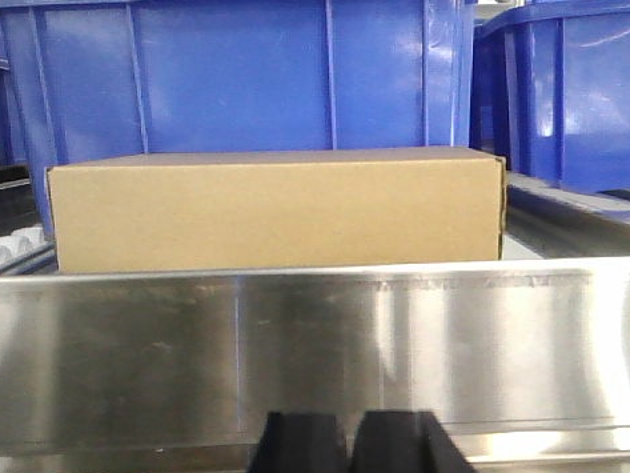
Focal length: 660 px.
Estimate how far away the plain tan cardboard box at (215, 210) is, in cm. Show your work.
Actual size ≈ 23.0 cm
Opposite edges: (52, 216), (504, 202)
Size in the image = √((504 - 52)² + (216 - 202)²) = 452 px
Distance = focal length × actual size / size in the image = 660 × 23.0 / 452 = 33.6 cm
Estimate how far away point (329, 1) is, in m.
0.452
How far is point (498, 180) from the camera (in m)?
0.328
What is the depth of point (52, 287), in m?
0.237
